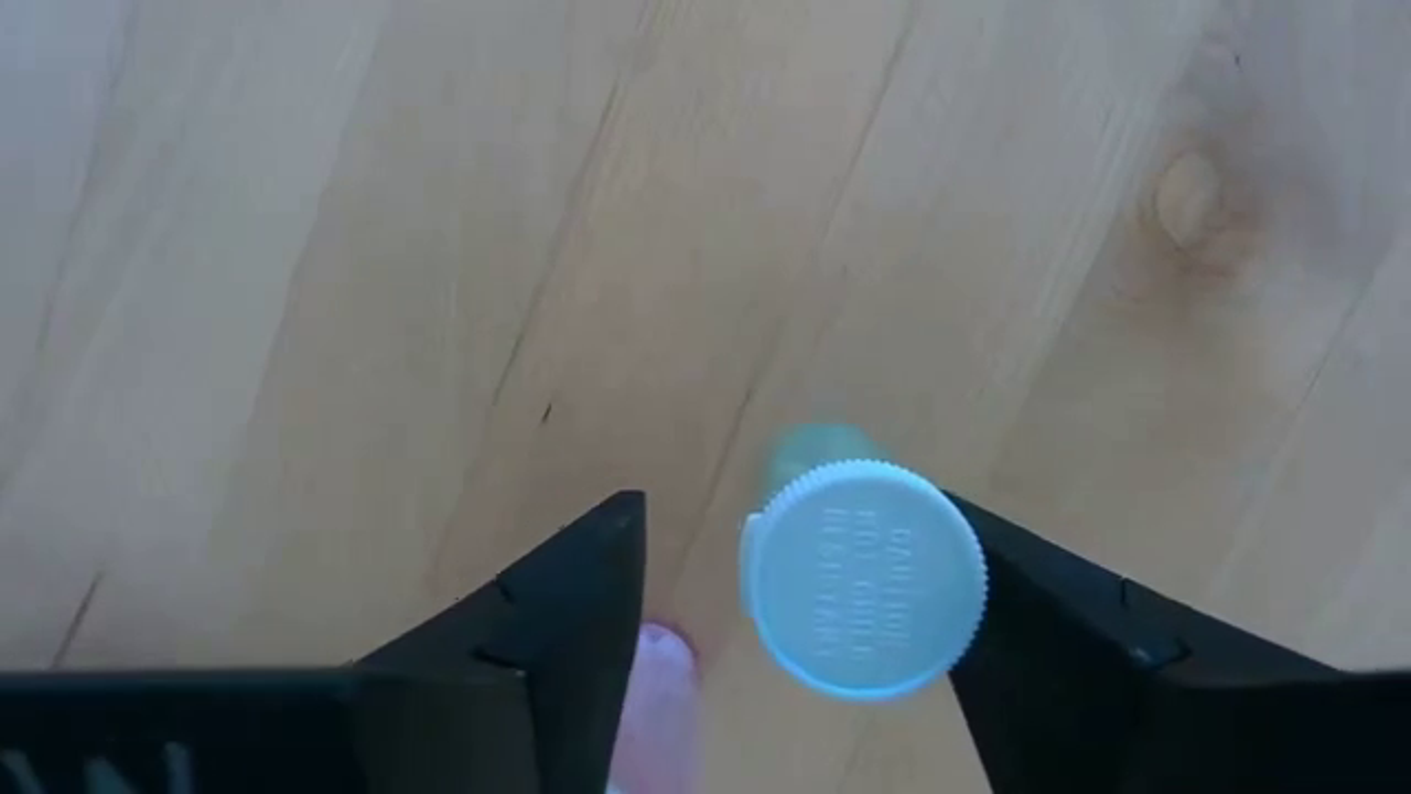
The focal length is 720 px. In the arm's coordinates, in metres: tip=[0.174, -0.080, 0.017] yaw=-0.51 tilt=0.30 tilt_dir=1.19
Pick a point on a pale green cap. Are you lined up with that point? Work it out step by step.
Pale green cap: at (865, 578)
Spot straight below the gripper: (777, 527)
Error right in the image ≈ 0.007 m
Error up in the image ≈ 0.003 m
Image right, in the arm's axes = (cos(yaw), sin(yaw)) = (cos(-0.51), sin(-0.51)) = (0.873, -0.488)
Image up, in the arm's axes = (-sin(yaw), cos(yaw)) = (0.488, 0.873)
Move = error right × image right + error up × image up = 0.007 × (0.873, -0.488) + 0.003 × (0.488, 0.873) = (0.008, -0.001) m
New position = tip + move = (0.174, -0.080) + (0.008, -0.001) = (0.182, -0.081) m
Distance to move = √(0.008² + (-0.001)²) = 0.008 m
Lined up (within 0.02 m)? 0.008 < 0.02, so yes
